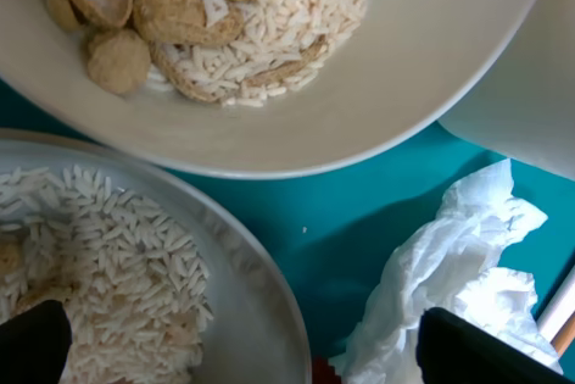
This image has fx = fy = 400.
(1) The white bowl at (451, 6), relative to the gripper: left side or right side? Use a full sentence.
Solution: From the hand's current position, the white bowl at (451, 6) is to the right.
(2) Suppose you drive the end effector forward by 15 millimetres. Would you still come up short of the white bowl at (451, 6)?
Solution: yes
